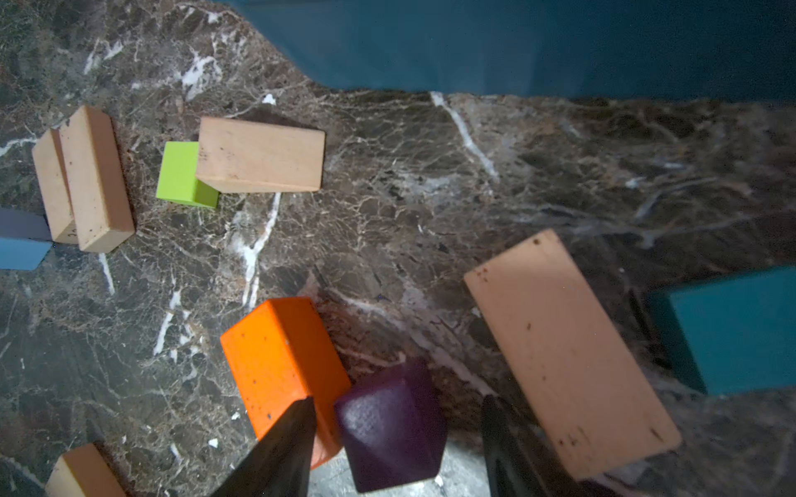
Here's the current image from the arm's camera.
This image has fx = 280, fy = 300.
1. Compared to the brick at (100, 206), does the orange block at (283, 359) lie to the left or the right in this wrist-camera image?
right
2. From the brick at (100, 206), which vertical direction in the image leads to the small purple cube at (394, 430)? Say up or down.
down
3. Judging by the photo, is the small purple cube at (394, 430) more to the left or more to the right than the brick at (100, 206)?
right
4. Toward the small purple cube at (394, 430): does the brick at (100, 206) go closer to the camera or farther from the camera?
closer
